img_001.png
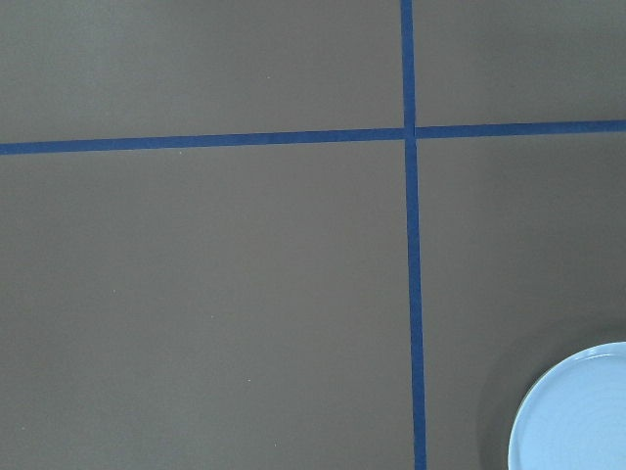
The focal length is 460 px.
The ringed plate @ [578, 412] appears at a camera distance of 15in.
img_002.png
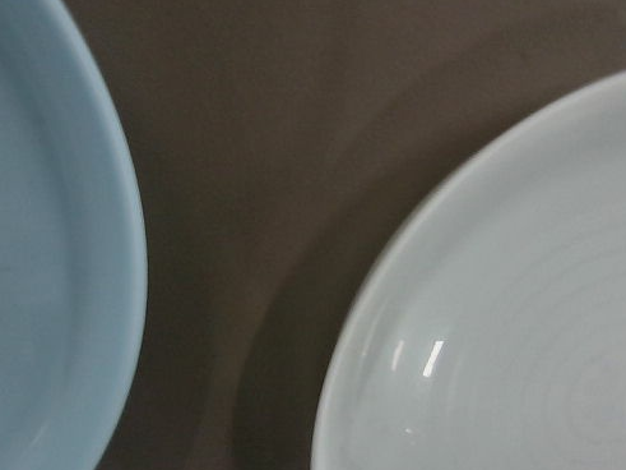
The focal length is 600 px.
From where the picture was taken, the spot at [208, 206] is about 5in away.
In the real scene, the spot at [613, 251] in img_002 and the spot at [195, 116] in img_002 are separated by 4in, point to point.
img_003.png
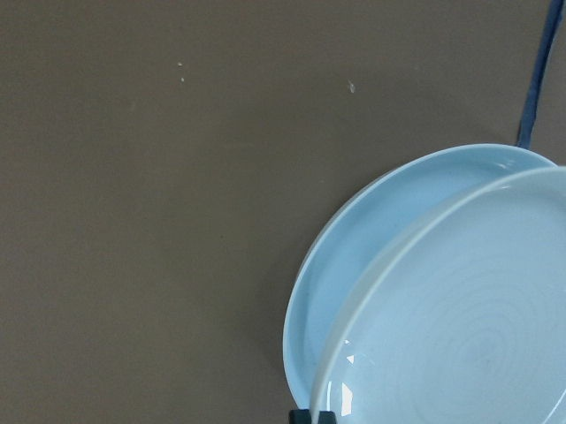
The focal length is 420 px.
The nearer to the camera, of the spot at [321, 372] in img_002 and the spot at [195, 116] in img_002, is the spot at [195, 116] in img_002.
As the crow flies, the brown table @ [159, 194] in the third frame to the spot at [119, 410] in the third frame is 5in.
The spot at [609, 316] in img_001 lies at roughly 15in from the camera.
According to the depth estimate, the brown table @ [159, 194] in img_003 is 7in from the camera.
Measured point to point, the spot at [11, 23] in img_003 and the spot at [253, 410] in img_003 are 8in apart.
